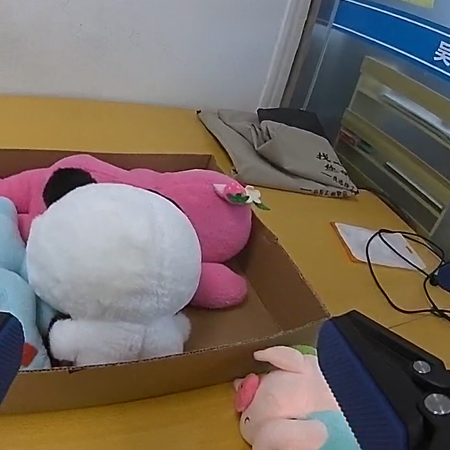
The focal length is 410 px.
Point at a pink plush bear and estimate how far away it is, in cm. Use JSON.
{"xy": [222, 221], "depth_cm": 47.0}
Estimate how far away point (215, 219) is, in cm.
46.8
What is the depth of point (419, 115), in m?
0.780
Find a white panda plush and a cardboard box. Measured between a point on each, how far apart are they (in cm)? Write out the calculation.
White panda plush: at (112, 253), depth ≈ 30.7 cm
Cardboard box: at (280, 310), depth ≈ 45.9 cm
Gap in the image plane ≈ 19.9 cm
Depth gap = 45.9 − 30.7 = 15.2 cm
Straight-line distance = √(gap in the image plane² + depth gap²) = √(19.9² + 15.2²) = 25.0 cm
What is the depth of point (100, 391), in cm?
31.4
